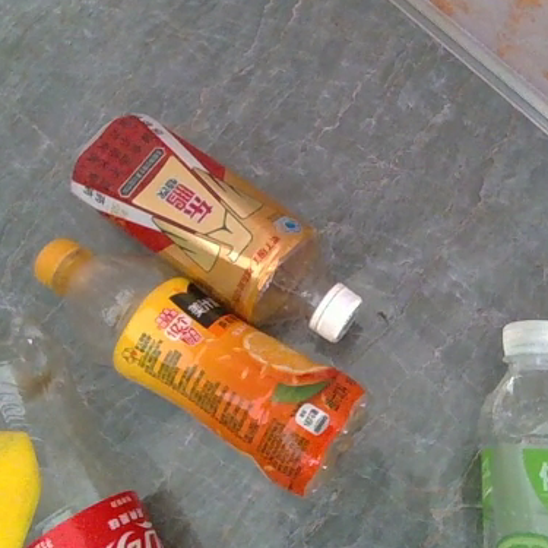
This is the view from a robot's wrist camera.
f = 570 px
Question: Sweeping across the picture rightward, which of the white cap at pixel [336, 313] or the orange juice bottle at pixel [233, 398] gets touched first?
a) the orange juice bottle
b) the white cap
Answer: a) the orange juice bottle

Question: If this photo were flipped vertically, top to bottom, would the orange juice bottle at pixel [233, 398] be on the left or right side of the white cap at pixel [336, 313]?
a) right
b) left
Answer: b) left

